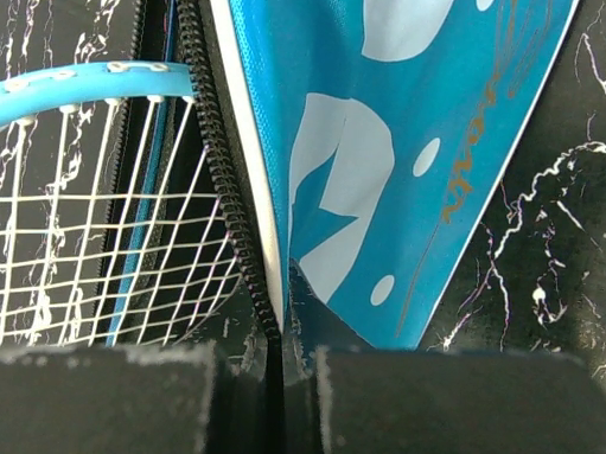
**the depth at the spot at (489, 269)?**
26.2 cm.

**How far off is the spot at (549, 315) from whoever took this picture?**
Roughly 24.7 cm from the viewpoint.

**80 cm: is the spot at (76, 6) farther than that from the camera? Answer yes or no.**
no

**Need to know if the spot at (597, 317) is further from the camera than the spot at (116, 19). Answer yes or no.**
no

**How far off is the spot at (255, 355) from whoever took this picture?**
Close to 7.7 cm.

